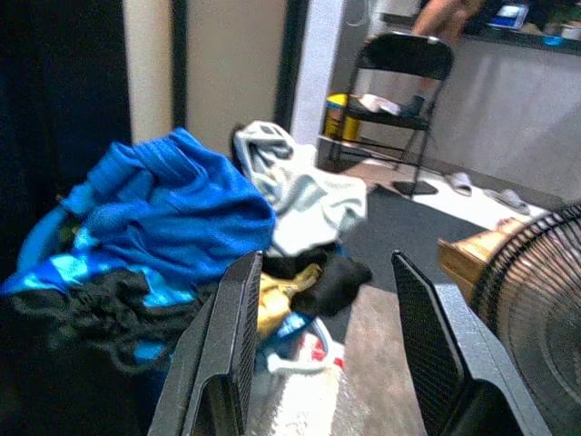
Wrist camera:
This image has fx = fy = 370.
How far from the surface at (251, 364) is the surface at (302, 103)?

1230 mm

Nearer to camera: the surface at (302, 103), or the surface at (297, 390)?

the surface at (297, 390)

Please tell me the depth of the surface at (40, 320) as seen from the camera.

248 mm

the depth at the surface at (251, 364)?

89 mm

